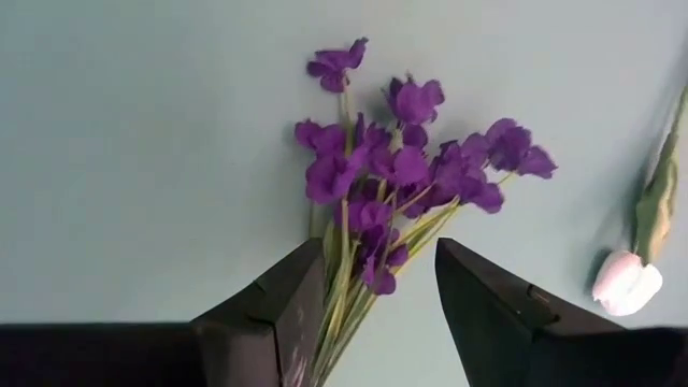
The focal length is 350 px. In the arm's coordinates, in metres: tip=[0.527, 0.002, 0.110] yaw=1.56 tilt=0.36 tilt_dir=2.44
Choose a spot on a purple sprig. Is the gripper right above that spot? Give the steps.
Purple sprig: at (403, 161)
Spot straight below the gripper: (339, 221)
Gap right in the picture ≈ 0.027 m
Gap up in the picture ≈ 0.029 m
Picture right, in the arm's axes = (cos(yaw), sin(yaw)) = (cos(1.56), sin(1.56)) = (0.011, 1.000)
Picture up, in the arm's axes = (-sin(yaw), cos(yaw)) = (-1.000, 0.011)
Move = gap right · picture right + gap up · picture up = 0.027 · (0.011, 1.000) + 0.029 · (-1.000, 0.011) = (-0.029, 0.027) m
Goal = tip + move = (0.527, 0.002) + (-0.029, 0.027) = (0.498, 0.029) m
Length of the move = √((-0.029)² + 0.027²) = 0.040 m
Lined up (within 0.02 m)? 0.040 ≥ 0.02, so no
